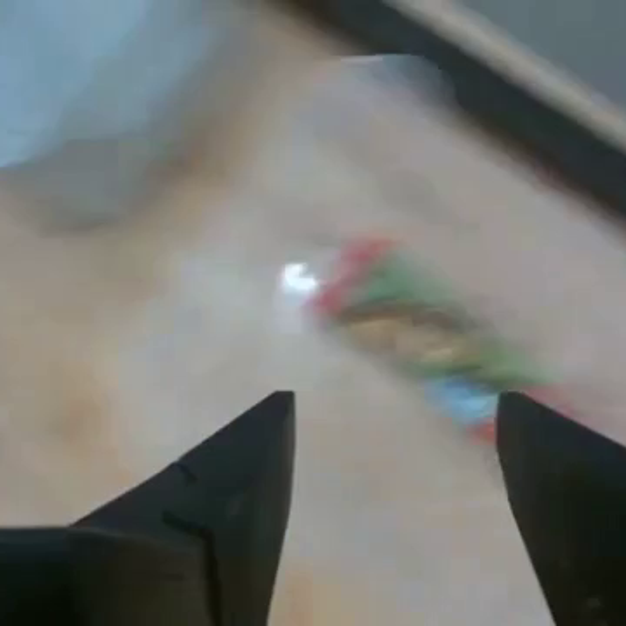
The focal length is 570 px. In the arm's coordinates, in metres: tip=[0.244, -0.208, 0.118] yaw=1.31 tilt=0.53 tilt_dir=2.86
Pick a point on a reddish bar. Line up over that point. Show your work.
Reddish bar: pixel (419, 339)
Going straight down, the gripper lands at: (362, 411)
Gap right in the image ~ 0.026 m
Gap up in the image ~ 0.032 m
Image right, in the arm's axes = (cos(yaw), sin(yaw)) = (cos(1.31), sin(1.31)) = (0.258, 0.966)
Image up, in the arm's axes = (-sin(yaw), cos(yaw)) = (-0.966, 0.258)
Move = gap right * image right + gap up * image up = 0.026 * (0.258, 0.966) + 0.032 * (-0.966, 0.258) = (-0.024, 0.033) m
New position = tip + move = (0.244, -0.208) + (-0.024, 0.033) = (0.220, -0.175) m
Distance to move = sqrt((-0.024)**2 + 0.033**2) = 0.041 m
Already lined up (within 0.02 m)? 0.041 >= 0.02, so no
